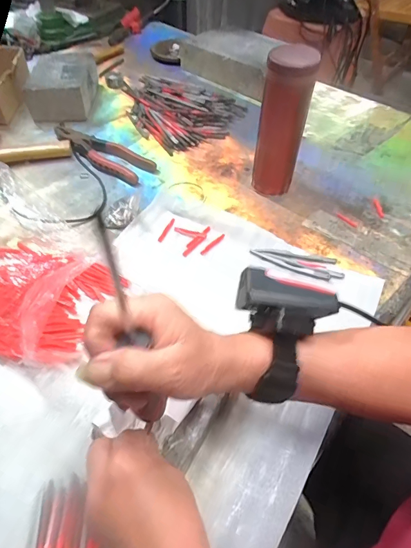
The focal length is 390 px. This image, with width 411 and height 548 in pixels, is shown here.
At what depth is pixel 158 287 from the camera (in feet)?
1.513

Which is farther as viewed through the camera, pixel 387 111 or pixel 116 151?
pixel 387 111

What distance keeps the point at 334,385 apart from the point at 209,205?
33.5 centimetres

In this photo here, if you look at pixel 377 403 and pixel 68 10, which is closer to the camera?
pixel 377 403

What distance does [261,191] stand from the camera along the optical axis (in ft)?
1.861

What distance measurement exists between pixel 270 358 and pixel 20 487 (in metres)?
0.243

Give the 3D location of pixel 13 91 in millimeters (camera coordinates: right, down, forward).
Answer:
(-341, -324, 687)

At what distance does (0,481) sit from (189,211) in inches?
14.65

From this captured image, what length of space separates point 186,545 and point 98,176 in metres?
0.509

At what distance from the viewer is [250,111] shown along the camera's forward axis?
74.2 cm

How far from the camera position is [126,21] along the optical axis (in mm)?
995

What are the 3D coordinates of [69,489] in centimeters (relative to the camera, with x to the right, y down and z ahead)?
(-11.2, 17.7, 31.8)

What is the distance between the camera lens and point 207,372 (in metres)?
0.239

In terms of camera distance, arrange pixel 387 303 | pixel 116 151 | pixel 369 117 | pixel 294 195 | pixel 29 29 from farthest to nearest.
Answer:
pixel 29 29 > pixel 369 117 > pixel 116 151 > pixel 294 195 > pixel 387 303

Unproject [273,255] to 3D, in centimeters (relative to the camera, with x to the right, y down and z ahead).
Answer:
(8.6, -2.3, 49.0)

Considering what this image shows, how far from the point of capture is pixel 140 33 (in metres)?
0.998

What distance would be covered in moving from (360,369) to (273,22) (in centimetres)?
144.5

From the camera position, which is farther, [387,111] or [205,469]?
[387,111]

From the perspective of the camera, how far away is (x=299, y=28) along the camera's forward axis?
1347 millimetres

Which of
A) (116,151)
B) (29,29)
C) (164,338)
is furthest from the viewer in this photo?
(29,29)

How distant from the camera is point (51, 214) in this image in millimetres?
541

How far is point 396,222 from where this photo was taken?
1.766ft

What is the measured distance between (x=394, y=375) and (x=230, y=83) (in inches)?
27.79
